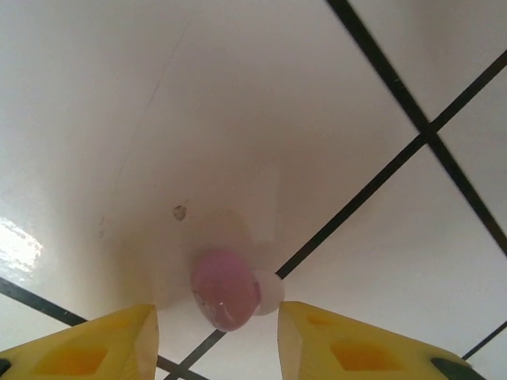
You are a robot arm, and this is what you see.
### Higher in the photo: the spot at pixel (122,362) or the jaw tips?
The jaw tips

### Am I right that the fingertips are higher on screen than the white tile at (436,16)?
No

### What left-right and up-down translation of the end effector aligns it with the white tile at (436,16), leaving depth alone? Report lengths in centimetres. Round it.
Right 5 cm / up 7 cm

